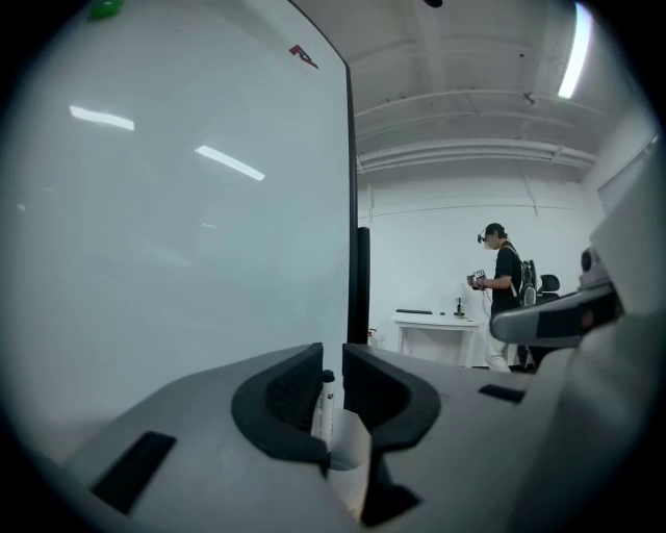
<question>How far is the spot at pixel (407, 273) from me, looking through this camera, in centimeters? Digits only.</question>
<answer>205</answer>
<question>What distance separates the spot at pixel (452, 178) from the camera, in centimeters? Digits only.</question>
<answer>186</answer>
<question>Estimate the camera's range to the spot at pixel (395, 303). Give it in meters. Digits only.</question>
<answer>2.07</answer>
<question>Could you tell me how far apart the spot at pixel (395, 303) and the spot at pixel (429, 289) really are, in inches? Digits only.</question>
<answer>19</answer>
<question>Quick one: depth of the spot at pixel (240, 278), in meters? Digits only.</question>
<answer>0.09</answer>
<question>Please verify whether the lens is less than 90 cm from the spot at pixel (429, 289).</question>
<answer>No.</answer>
